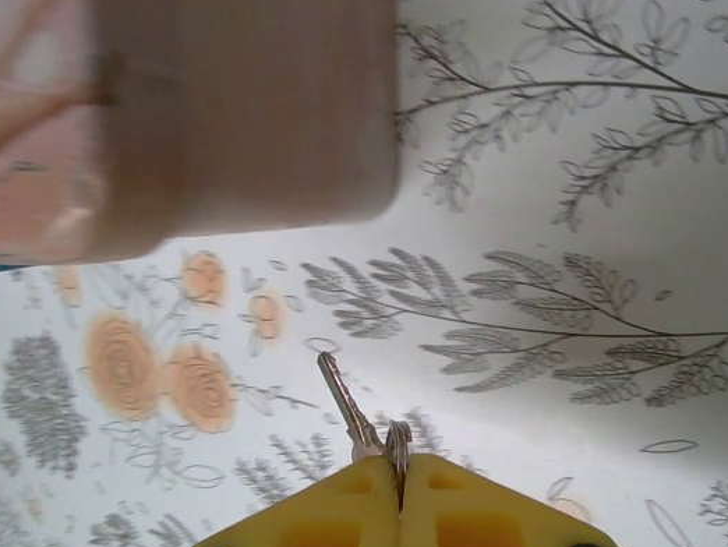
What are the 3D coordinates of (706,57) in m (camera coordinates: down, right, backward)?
(-0.042, 0.066, -0.102)

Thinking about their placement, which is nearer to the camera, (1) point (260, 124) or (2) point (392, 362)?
(1) point (260, 124)

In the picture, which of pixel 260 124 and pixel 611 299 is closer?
pixel 260 124

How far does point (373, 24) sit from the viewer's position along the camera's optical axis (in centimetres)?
12.4

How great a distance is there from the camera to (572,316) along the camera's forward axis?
120 mm

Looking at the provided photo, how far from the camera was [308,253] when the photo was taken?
0.15m

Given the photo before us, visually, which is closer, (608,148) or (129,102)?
(129,102)

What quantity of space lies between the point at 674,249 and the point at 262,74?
0.09 metres

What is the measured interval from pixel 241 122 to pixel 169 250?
4.31 inches

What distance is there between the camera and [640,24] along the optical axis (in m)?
0.11

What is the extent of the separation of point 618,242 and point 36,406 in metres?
0.24

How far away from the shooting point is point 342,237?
0.489 ft

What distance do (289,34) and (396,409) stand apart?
0.10 metres

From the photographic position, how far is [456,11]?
0.412 feet

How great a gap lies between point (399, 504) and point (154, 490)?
16.3 cm

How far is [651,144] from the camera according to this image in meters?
0.11

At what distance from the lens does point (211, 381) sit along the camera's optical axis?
182mm

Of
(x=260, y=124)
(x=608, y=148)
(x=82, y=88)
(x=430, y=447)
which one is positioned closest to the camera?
(x=82, y=88)

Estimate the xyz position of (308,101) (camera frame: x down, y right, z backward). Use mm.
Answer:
(-32, -10, -103)

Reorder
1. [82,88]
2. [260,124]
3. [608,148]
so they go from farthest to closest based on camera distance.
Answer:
[608,148], [260,124], [82,88]

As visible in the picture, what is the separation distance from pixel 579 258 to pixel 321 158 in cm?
6.0

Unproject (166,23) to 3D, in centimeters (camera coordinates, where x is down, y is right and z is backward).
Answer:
(-3.3, -2.6, -7.3)

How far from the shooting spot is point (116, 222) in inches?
2.80
